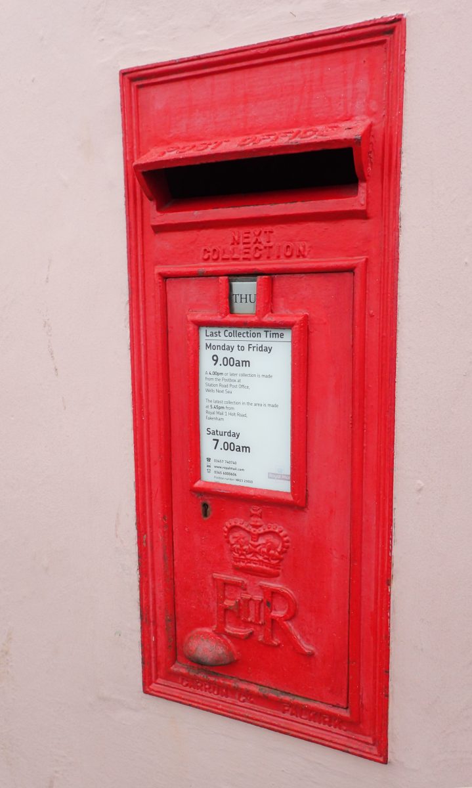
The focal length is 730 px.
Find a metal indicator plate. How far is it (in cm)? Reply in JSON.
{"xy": [245, 406], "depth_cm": 78.9}
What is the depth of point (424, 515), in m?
0.743
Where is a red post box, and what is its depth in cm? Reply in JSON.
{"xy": [264, 375], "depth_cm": 77.6}
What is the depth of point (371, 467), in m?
0.749
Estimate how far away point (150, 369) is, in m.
0.843
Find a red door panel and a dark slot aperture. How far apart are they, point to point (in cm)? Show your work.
Red door panel: pixel (309, 528), depth ≈ 78.1 cm
Dark slot aperture: pixel (262, 174), depth ≈ 75.8 cm
Gap across the image ≈ 37.4 cm
Depth gap = 78.1 - 75.8 = 2.3 cm
Total distance = √(gap across the image² + depth gap²) = √(37.4² + 2.3²) = 37.5 cm
